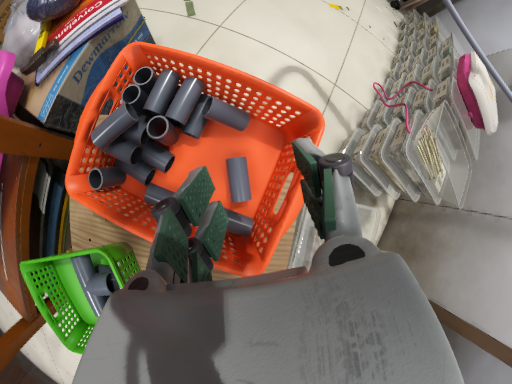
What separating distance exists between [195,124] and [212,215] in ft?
0.592

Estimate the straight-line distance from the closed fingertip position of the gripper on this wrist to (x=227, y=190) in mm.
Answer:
183

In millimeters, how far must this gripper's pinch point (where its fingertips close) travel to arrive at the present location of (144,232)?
160

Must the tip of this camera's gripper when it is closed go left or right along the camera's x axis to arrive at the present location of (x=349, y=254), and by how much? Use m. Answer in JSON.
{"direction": "right", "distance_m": 0.019}

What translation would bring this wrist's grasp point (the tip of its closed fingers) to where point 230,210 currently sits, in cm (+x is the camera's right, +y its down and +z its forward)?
(-3.9, 2.6, 16.2)

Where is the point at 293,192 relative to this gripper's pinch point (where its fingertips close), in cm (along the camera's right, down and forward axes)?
(4.4, -0.1, 10.0)

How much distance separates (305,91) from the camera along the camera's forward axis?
48.9 cm

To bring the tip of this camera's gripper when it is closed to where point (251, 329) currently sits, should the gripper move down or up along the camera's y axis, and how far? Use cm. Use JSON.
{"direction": "down", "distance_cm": 2.2}

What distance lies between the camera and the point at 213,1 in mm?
412

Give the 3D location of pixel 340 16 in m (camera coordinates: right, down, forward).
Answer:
(0.333, -0.691, 0.487)

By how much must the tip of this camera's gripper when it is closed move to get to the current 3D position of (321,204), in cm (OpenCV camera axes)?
(3.7, 0.6, -2.1)

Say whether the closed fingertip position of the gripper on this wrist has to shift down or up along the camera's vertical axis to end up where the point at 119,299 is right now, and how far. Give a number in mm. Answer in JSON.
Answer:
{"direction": "down", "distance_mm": 28}

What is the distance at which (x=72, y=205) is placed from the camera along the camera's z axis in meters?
0.259

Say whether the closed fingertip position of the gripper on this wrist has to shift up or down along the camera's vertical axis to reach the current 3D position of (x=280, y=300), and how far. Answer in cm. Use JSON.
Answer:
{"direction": "down", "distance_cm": 1.8}

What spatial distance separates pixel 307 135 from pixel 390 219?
54.5cm

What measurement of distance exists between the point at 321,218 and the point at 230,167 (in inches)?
7.71

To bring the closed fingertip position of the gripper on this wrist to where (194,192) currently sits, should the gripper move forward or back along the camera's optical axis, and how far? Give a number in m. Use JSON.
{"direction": "back", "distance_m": 0.019}

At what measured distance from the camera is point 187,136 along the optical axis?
0.288 m

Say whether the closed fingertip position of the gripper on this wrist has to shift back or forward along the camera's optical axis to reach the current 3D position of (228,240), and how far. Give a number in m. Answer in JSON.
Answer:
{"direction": "forward", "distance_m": 0.160}

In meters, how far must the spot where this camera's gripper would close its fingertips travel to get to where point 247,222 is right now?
0.164
